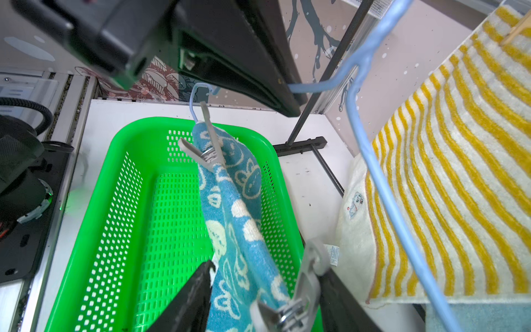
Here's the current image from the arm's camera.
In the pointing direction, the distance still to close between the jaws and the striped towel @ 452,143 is 13.8 cm.
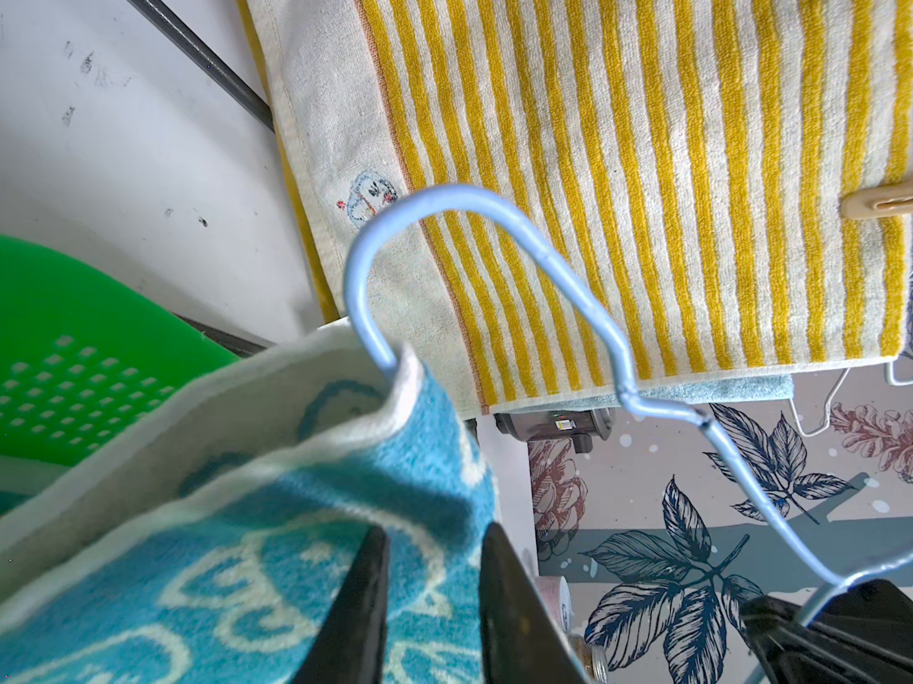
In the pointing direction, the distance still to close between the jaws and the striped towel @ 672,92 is 16.5 cm.
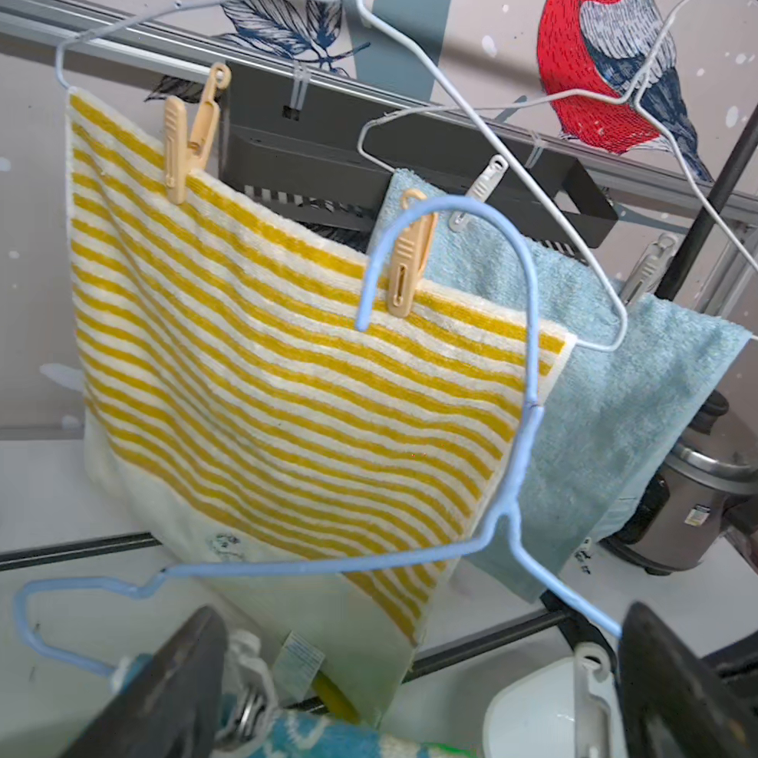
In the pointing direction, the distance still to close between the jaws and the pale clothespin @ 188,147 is 26.0 cm.
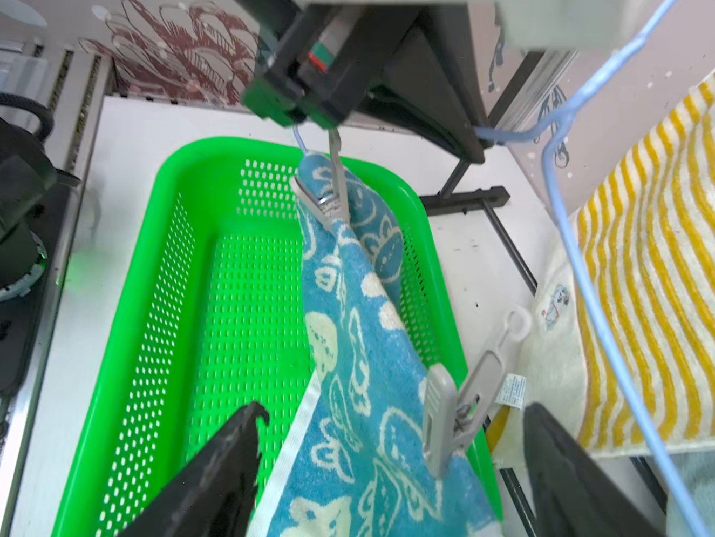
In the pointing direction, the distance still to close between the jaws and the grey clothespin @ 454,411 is 2.8 cm.
